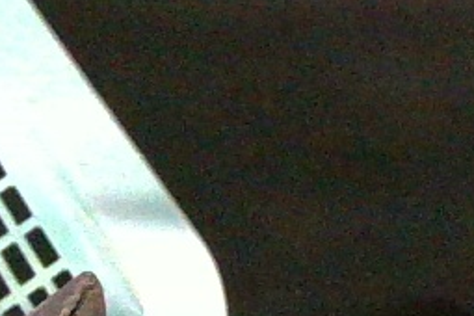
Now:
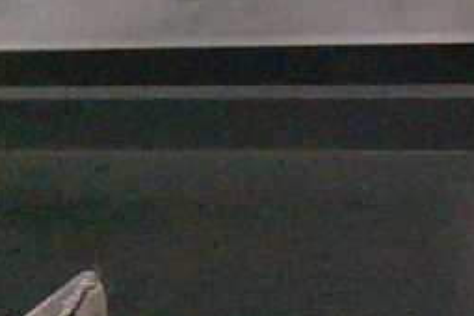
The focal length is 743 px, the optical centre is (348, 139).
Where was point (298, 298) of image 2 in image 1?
[315, 145]
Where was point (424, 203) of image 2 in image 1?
[460, 20]
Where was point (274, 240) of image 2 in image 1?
[286, 70]
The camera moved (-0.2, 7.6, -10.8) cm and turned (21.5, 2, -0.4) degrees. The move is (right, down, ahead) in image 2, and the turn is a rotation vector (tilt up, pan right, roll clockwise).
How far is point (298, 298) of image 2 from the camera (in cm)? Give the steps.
In image 1: (315, 145)
Lens distortion: small
With the camera's turn undone = (315, 145) rotated by (-21.5, -2, 0.4) degrees = (284, 439)
Parallax in y = 439 − 298 = 141 px
Pixels from centre = 439 − 139 = 300 px
Depth = (focal length × move down − pixels from centre × move ahead) ÷ parallax = (743 × 7.6 − 300 × (-10.8)) ÷ 141 = (5646.8 − (-3240)) ÷ 141 = 8886.8 ÷ 141 = 63.0 cm
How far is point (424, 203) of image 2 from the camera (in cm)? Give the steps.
In image 1: (460, 20)
Lens distortion: small
With the camera's turn undone = (460, 20) rotated by (-21.5, -2, 0.4) degrees = (434, 303)
Parallax in y = 303 − 203 = 100 px
Pixels from centre = 303 − 139 = 164 px
Depth = (focal length × move down − pixels from centre × move ahead) ÷ parallax = (743 × 7.6 − 164 × (-10.8)) ÷ 100 = (5646.8 − (-1771.2)) ÷ 100 = 7418 ÷ 100 = 74.2 cm
